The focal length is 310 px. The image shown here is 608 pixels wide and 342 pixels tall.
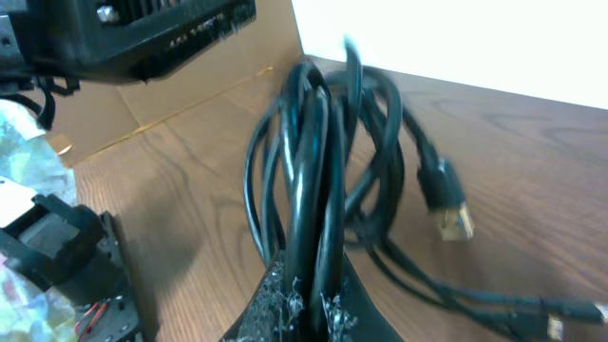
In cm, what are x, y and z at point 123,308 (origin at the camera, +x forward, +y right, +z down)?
(39.2, -22.9, 17.8)

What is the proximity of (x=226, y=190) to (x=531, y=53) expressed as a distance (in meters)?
0.599

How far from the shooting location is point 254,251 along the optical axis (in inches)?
17.35

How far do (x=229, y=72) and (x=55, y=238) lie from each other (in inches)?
30.17

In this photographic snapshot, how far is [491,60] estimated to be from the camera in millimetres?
602

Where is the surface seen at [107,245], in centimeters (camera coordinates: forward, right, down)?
(49.4, -31.2, 12.3)

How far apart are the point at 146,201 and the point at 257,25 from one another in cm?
66.1

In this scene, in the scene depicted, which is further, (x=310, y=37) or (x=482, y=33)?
(x=310, y=37)

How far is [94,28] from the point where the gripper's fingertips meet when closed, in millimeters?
130

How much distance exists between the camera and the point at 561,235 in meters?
0.349

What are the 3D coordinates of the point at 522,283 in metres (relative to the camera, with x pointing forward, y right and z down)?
(0.319, 0.231, 0.119)

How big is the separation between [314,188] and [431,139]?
0.521m

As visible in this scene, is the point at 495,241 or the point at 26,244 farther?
the point at 495,241

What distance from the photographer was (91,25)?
125 millimetres

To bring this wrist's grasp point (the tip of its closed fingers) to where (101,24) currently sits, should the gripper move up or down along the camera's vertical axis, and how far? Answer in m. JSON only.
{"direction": "up", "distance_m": 0.096}

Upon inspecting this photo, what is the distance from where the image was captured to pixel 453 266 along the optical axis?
0.351m

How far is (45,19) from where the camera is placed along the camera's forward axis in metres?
0.122

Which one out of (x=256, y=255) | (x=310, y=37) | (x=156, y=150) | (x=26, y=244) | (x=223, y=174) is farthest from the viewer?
(x=310, y=37)

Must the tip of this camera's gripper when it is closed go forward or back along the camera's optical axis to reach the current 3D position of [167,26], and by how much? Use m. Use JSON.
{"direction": "forward", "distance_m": 0.040}

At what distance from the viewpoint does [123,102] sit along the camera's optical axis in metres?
0.866

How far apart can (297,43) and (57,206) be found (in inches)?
35.94

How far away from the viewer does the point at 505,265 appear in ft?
1.108

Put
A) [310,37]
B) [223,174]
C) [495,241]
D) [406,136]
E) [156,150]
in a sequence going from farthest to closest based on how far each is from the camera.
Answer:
[310,37] → [156,150] → [223,174] → [406,136] → [495,241]

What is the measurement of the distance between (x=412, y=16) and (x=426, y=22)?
0.120 feet

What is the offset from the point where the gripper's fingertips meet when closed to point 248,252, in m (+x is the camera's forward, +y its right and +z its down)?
(0.347, -0.076, 0.084)

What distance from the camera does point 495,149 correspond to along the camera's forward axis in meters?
0.486

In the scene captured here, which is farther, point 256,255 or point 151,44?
point 256,255
